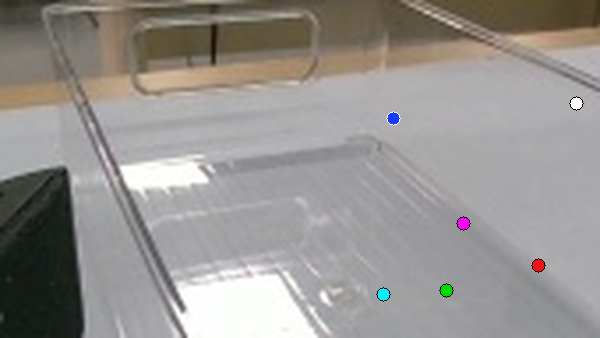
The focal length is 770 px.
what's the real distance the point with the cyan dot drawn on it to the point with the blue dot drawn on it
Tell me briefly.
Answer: Looks like 15.9 centimetres.
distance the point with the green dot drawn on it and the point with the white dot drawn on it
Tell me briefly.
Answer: Around 21.4 centimetres.
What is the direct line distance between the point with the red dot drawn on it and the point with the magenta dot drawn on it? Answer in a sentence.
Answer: I'd say 4.0 centimetres.
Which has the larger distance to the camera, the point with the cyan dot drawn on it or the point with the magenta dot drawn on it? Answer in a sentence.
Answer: That would be the point with the magenta dot drawn on it.
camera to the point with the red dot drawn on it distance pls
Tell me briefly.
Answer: Roughly 29.9 centimetres from the viewpoint.
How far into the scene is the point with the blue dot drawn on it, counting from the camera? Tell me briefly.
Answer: 42.1 centimetres.
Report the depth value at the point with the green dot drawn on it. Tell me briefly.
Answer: Somewhere near 28.4 centimetres.
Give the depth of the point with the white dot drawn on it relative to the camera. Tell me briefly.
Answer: Around 44.8 centimetres.
